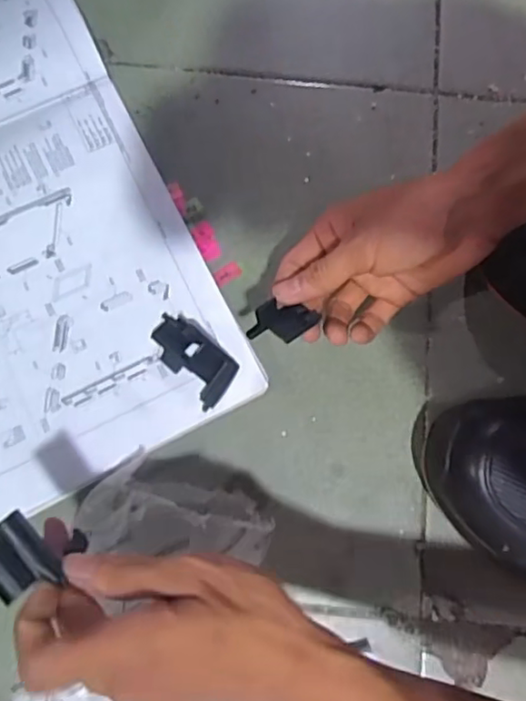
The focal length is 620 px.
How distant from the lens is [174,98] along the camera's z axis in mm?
485

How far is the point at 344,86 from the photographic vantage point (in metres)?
0.497

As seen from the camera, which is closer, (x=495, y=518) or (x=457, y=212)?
(x=457, y=212)

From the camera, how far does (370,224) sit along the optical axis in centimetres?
35.2

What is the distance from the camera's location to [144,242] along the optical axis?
446 millimetres

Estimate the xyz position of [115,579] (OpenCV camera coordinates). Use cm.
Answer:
(-7.0, 10.8, 30.1)

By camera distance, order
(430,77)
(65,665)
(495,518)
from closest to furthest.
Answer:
1. (65,665)
2. (495,518)
3. (430,77)

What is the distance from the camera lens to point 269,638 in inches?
11.41

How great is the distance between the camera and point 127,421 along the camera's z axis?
16.78 inches

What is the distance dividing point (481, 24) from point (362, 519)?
1.363ft

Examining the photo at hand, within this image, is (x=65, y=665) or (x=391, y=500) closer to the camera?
(x=65, y=665)

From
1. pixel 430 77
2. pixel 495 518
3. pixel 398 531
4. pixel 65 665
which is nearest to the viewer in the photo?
pixel 65 665

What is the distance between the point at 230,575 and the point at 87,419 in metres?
0.172

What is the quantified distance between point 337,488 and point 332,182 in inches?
9.17

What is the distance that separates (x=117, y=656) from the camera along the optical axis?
27.4 centimetres

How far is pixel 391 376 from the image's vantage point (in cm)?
46.3

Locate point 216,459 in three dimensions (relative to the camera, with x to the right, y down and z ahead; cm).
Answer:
(-3.3, 7.6, 44.5)

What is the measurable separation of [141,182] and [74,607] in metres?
0.287

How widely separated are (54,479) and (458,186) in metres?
0.312

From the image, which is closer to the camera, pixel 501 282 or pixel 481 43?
pixel 501 282

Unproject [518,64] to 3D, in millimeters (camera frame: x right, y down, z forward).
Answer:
(211, -238, 503)

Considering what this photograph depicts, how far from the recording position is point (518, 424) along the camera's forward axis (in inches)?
16.00

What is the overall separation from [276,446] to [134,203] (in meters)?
0.204
